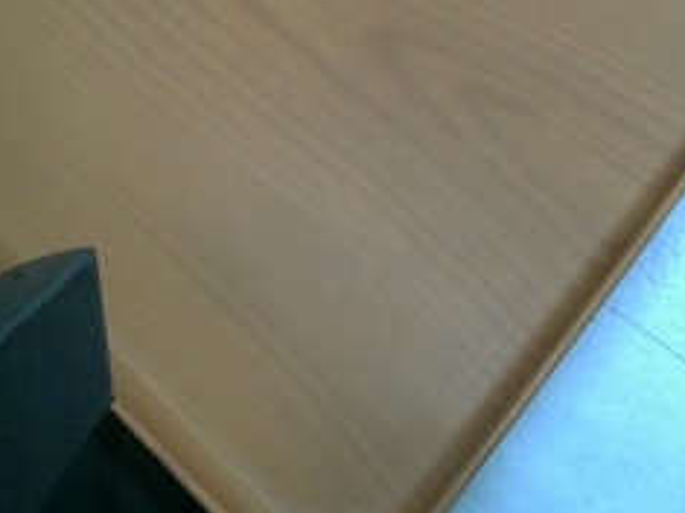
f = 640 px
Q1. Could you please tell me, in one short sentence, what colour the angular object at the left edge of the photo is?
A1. It is a dark grey, almost black, colour.

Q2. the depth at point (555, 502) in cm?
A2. About 16.0cm

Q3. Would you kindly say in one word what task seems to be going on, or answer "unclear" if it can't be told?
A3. Unclear

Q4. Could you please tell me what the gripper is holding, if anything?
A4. Nothing that can be seen

